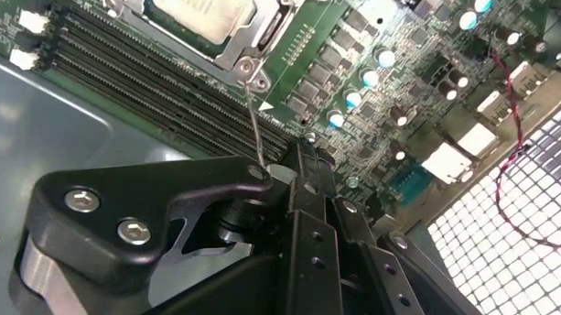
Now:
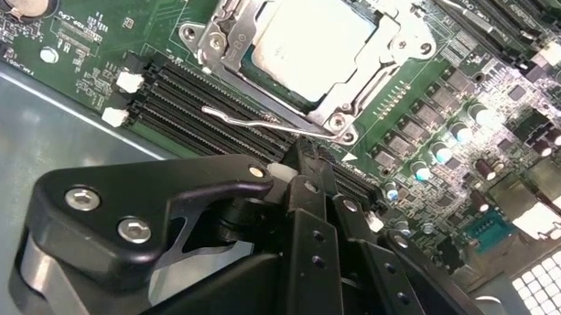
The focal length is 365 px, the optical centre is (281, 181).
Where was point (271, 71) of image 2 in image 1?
[175, 14]
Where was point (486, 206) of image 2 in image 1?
[401, 154]
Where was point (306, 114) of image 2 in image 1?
[213, 58]
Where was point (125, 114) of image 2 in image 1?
[35, 57]
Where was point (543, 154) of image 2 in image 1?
[448, 97]
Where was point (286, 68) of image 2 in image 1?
[188, 9]
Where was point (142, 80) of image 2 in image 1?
[46, 21]
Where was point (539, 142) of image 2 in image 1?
[443, 84]
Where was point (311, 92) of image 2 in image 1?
[215, 35]
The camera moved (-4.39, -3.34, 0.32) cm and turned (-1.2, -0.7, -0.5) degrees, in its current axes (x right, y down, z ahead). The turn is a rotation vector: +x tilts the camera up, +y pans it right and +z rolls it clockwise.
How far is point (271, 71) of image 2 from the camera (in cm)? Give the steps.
In image 1: (175, 14)
Lens distortion: small
With the camera's turn undone = (175, 14) rotated by (1.2, 0.7, 0.5) degrees = (180, 4)
Shift in x = 180 − 271 = -91 px
Pixels from centre = 180 − 281 = -101 px
Depth = (focal length × move right − pixels from centre × move ahead) / shift = (365 × (-4.39) − (-101) × 0.32) / (-91) = (-1602.35 − (-32.32)) / (-91) = -1570.03 / (-91) = 17.3 cm
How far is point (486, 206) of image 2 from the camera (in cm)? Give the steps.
In image 1: (401, 154)
Lens distortion: small
With the camera's turn undone = (401, 154) rotated by (1.2, 0.7, 0.5) degrees = (406, 147)
Shift in x = 406 − 486 = -80 px
Pixels from centre = 406 − 281 = 125 px
Depth = (focal length × move right − pixels from centre × move ahead) / shift = (365 × (-4.39) − 125 × 0.32) / (-80) = (-1602.35 − 40) / (-80) = -1642.35 / (-80) = 20.5 cm
